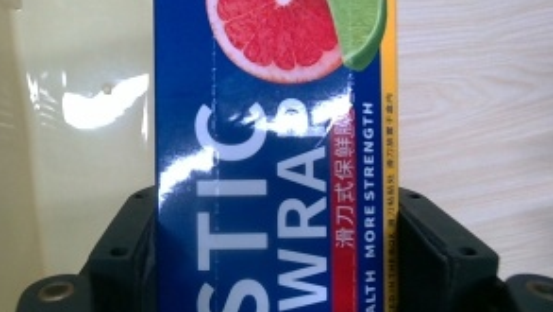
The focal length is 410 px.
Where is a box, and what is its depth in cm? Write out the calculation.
Pixel: (274, 34)
Endpoints: (159, 189), (397, 189)
Size in pixels = 397 - 159 = 238 px
Actual size ≈ 4.9 cm
Depth = focal length × actual size / size in pixels = 410 × 4.9 / 238 = 8.4 cm
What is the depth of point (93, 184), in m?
0.355
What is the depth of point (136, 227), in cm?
8.0
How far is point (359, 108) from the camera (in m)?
0.084
